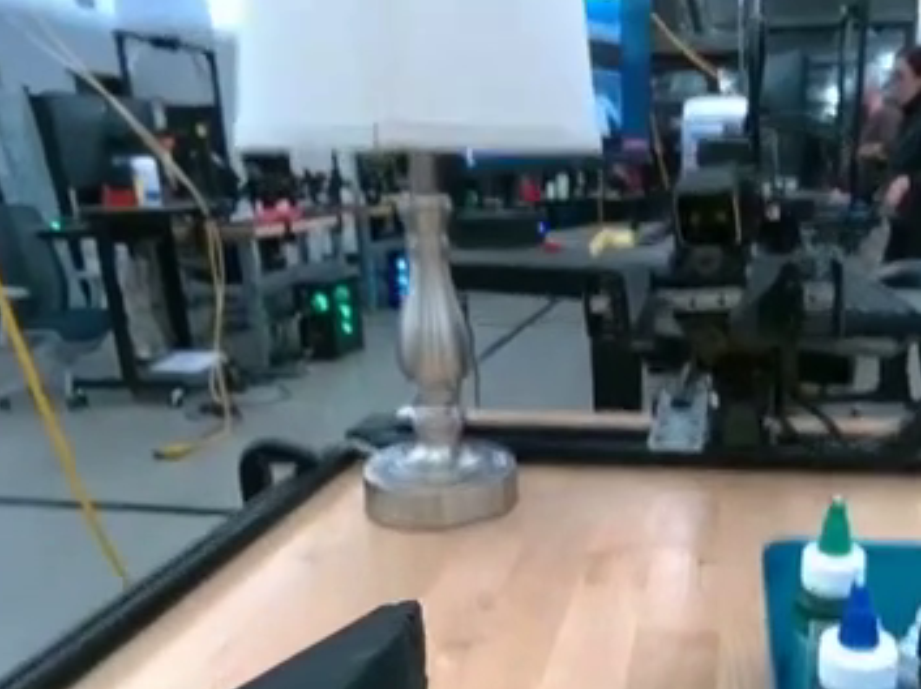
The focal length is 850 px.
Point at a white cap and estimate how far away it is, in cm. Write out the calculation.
Location: (857, 672)
Endpoints: (817, 665), (898, 665)
Size in pixels = 898 - 817 = 81 px
True size ≈ 2.8 cm
Distance from the camera = focal length × true size / size in pixels = 850 × 2.8 / 81 = 29.4 cm
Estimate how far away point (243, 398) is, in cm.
388.4
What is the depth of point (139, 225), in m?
3.502
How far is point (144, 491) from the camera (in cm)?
286.9
